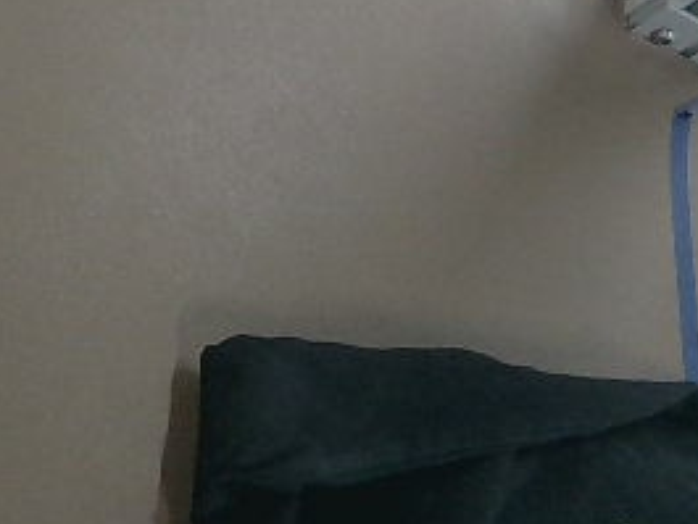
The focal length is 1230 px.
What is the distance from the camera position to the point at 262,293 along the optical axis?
1.250 feet

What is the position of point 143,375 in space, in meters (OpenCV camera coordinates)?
(-0.058, 0.032, 0.348)

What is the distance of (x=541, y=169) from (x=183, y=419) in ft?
0.623

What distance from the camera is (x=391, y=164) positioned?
43.2 cm

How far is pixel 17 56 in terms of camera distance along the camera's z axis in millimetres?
359

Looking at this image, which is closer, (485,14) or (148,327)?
(148,327)

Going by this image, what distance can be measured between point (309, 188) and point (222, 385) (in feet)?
0.262

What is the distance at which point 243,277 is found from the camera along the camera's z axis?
0.379m

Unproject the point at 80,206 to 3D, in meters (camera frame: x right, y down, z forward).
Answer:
(-0.079, -0.016, 0.355)

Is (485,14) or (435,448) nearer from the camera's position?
(435,448)

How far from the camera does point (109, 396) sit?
340mm

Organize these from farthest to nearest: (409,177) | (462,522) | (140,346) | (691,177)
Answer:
(691,177) → (409,177) → (462,522) → (140,346)

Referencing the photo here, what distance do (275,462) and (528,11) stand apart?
23.5 cm

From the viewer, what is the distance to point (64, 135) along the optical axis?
36.0 centimetres

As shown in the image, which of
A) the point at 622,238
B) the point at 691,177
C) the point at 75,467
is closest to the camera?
the point at 75,467

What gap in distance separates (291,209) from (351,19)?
0.088 meters

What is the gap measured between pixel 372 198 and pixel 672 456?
141mm

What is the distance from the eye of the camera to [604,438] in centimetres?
43.7

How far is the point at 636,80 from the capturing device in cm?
52.7

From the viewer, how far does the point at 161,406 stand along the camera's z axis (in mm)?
349

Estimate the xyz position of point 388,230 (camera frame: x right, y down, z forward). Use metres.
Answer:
(0.013, -0.011, 0.420)

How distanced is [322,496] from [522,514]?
0.074 m

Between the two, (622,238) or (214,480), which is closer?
(214,480)
